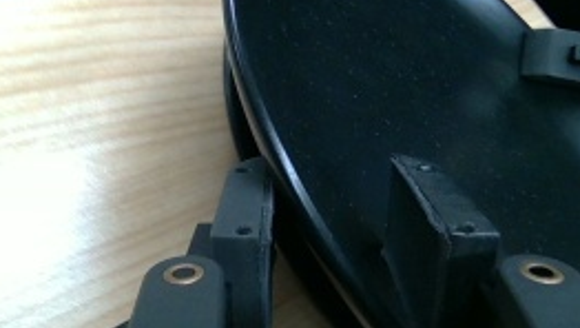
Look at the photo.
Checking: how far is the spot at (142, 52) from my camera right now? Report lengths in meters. 0.162
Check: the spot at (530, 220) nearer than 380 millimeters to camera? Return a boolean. true
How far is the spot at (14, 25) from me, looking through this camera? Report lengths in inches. 5.6
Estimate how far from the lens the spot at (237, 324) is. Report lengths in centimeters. 7.5
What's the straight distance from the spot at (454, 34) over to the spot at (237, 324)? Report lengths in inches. 7.4
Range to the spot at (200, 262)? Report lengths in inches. 2.8
